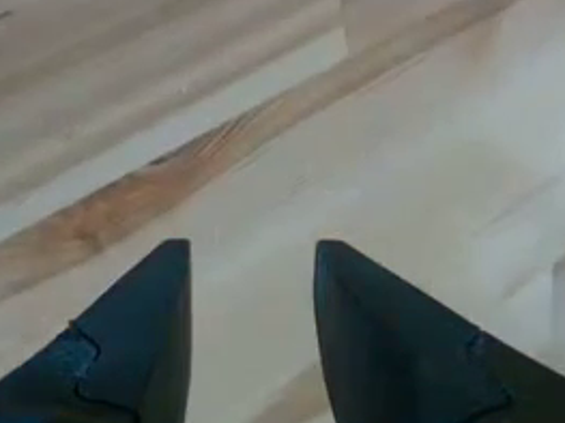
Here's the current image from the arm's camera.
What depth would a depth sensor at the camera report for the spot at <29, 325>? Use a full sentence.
Relative to the camera, the spot at <29, 325> sits at a depth of 6.2 inches.
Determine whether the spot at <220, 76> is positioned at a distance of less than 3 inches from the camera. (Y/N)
N
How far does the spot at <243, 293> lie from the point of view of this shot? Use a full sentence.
The image puts the spot at <243, 293> at a depth of 7.8 inches.
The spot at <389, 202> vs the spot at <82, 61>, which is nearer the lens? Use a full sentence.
Of the spot at <389, 202> and the spot at <82, 61>, the shallower in depth is the spot at <82, 61>.
